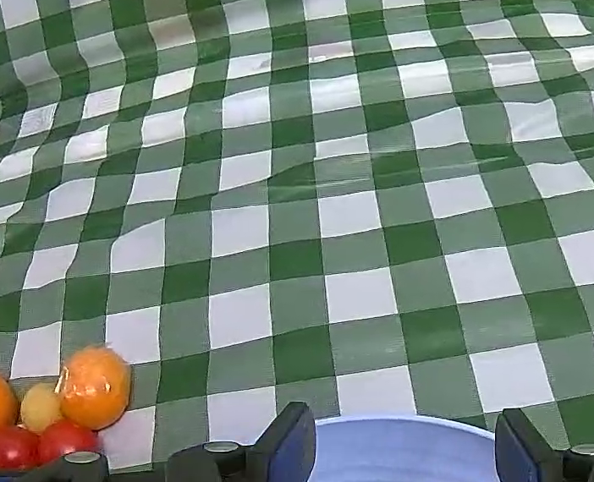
**Next, the distance between the spot at (137, 80) and the spot at (503, 107). (in centimetres)**
28.7

**Which of the spot at (137, 80) and the spot at (585, 47) is at the greater distance from the camera?**
spot at (137, 80)

**If I'm looking through this camera, how far away is the spot at (396, 474) in centimetres?**
23.6

